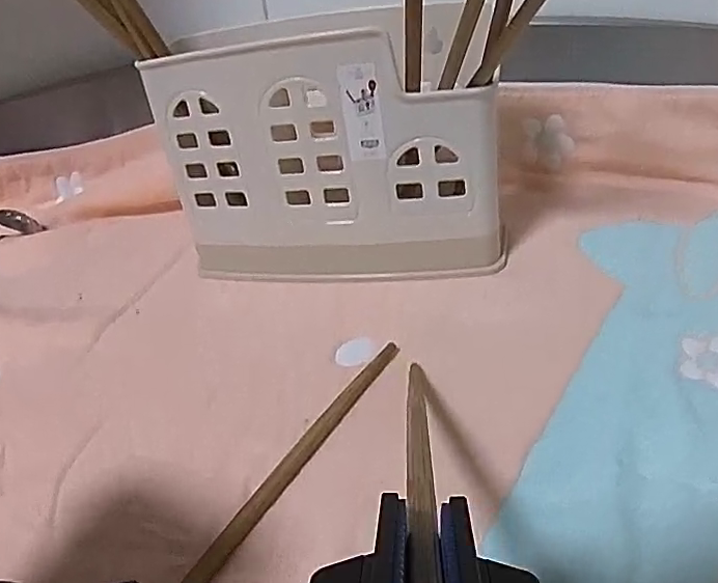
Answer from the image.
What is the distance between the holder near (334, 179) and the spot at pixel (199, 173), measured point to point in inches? 3.3 inches.
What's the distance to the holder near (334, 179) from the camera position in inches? 13.2 inches.
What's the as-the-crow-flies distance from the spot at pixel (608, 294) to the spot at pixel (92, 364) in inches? 11.3 inches.
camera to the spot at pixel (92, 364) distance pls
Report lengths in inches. 13.4 inches.
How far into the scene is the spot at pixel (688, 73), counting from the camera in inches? 14.6 inches.
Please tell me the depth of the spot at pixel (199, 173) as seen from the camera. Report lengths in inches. 14.1 inches.
